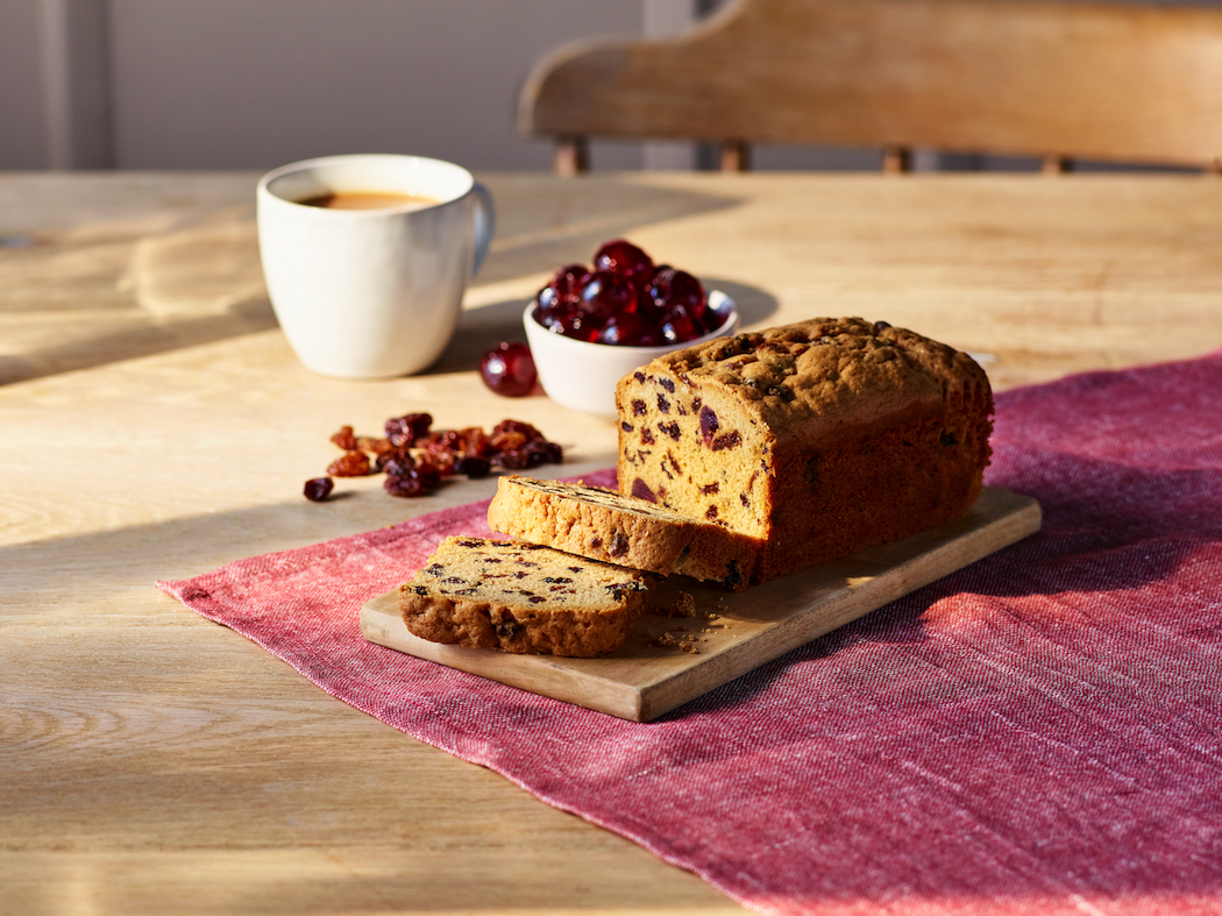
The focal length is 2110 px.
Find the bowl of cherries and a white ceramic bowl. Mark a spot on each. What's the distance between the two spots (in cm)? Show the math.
Bowl of cherries: at (617, 322), depth ≈ 80.5 cm
White ceramic bowl: at (603, 361), depth ≈ 79.9 cm
Gap in the image plane ≈ 1.6 cm
Depth gap = 80.5 − 79.9 = 0.6 cm
Distance = √(gap in the image plane² + depth gap²) = √(1.6² + 0.6²) = 1.7 cm
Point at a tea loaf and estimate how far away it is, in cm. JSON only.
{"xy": [810, 435], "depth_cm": 68.5}
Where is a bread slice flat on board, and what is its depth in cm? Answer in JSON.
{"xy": [619, 528], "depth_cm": 66.4}
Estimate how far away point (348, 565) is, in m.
0.702
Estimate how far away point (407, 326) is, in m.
0.847
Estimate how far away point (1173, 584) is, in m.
0.699
